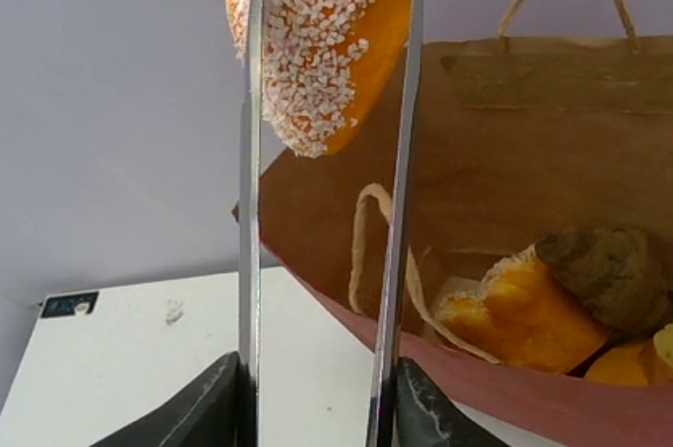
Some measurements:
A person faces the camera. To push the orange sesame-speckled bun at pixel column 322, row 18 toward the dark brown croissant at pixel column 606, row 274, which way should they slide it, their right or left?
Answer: left
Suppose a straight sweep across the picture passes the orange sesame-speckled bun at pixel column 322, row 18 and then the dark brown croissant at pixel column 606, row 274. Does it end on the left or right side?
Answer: right
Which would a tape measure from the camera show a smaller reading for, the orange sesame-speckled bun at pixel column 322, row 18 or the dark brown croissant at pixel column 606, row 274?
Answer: the orange sesame-speckled bun
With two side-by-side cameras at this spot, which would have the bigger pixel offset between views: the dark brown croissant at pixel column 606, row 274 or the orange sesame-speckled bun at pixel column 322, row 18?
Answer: the orange sesame-speckled bun
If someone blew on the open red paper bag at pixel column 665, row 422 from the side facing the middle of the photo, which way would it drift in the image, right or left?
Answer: right
